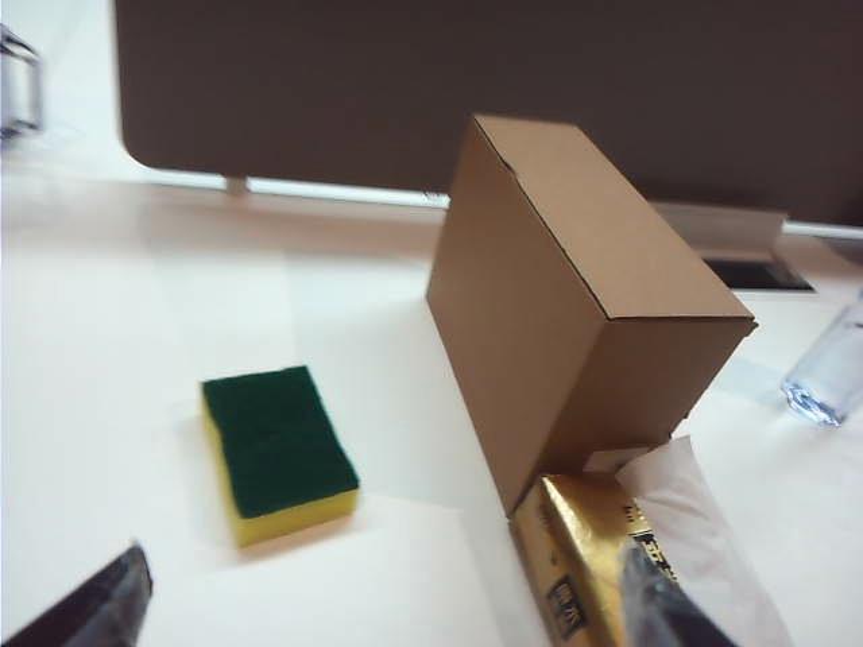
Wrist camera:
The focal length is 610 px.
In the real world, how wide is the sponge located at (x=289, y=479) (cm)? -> 6.8 centimetres
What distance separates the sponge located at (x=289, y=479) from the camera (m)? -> Maybe 0.349 metres.
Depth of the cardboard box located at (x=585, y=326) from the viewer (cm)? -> I'd say 31.0 centimetres.
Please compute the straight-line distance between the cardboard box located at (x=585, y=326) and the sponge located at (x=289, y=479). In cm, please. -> Roughly 18.6 centimetres.
